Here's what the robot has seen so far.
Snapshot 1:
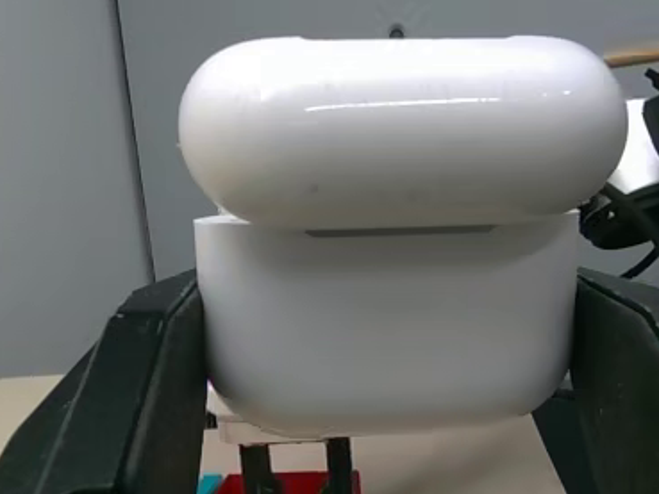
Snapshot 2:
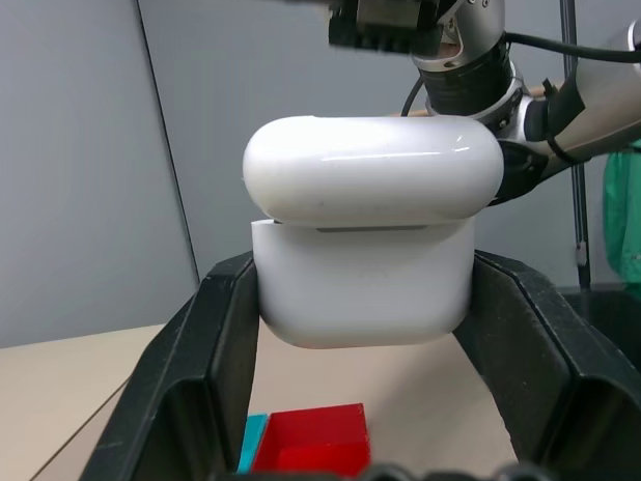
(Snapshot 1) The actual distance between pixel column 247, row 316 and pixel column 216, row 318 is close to 0.4 cm.
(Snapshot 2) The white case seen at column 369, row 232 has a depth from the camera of 8.5 cm.
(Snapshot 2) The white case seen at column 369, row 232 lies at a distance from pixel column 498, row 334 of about 3.2 cm.
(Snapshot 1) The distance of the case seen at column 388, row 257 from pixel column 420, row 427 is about 2.3 cm.
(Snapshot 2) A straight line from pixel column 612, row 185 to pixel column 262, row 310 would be 115.8 cm long.
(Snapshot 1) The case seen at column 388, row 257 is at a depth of 8.6 cm.
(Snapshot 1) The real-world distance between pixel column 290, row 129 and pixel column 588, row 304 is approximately 4.4 cm.
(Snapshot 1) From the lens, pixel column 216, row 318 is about 8.9 cm away.
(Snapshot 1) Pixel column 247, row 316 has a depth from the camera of 8.7 cm.
